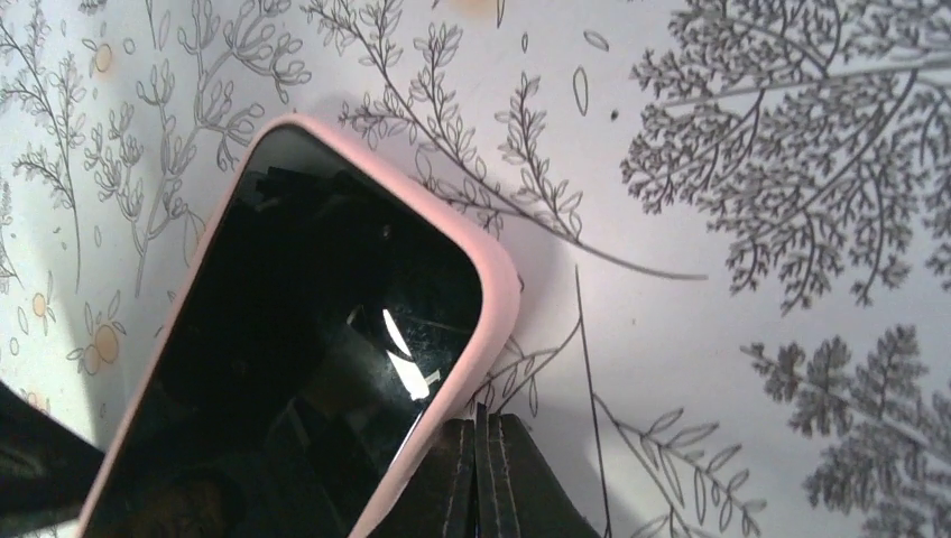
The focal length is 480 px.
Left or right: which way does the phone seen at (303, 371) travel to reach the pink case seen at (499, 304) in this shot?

Right

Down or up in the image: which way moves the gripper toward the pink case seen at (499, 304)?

Up

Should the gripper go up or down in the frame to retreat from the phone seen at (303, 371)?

Down

